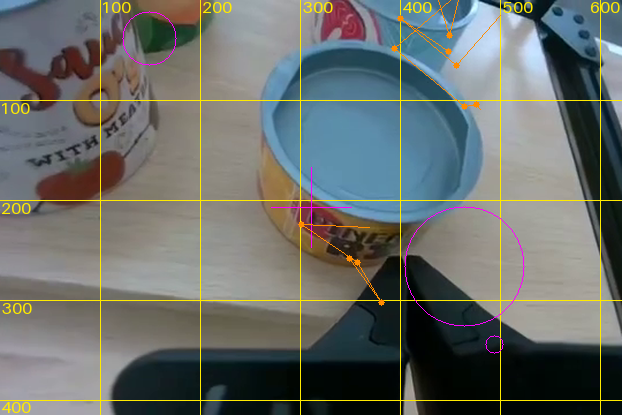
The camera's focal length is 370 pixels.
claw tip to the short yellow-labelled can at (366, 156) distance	0.035 meters
